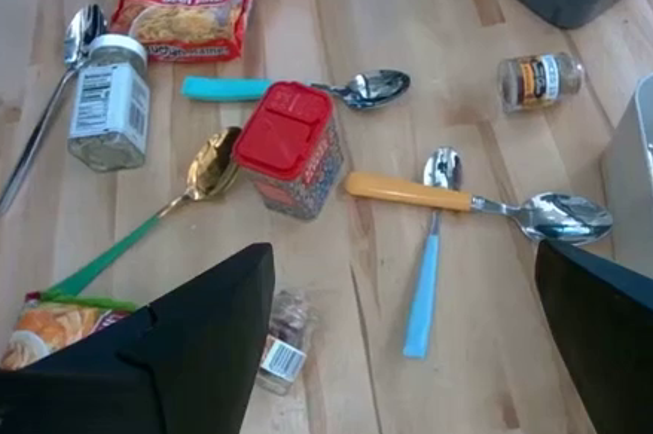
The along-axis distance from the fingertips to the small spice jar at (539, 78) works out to 0.275 metres.
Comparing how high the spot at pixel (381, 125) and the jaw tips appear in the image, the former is higher.
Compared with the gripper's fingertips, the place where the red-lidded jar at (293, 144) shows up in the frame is higher.
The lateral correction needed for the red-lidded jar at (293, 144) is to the left.
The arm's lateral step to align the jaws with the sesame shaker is 0.217 metres left.
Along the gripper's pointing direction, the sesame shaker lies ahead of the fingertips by 0.278 metres.
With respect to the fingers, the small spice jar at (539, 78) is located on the right.
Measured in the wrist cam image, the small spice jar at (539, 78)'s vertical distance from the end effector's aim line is 0.004 metres up.
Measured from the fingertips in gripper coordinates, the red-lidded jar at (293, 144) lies 0.060 metres left, 0.027 metres down and 0.197 metres forward.
